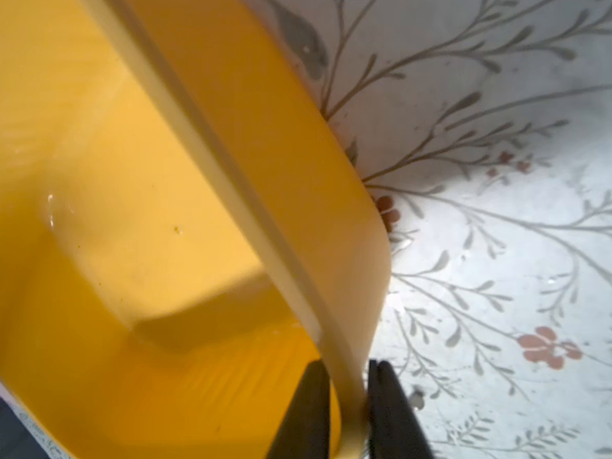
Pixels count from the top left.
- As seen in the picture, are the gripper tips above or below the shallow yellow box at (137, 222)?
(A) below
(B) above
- (A) below
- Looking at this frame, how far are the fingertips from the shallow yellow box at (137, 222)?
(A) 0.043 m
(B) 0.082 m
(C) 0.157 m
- (C) 0.157 m
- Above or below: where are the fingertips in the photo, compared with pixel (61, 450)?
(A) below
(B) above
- (B) above
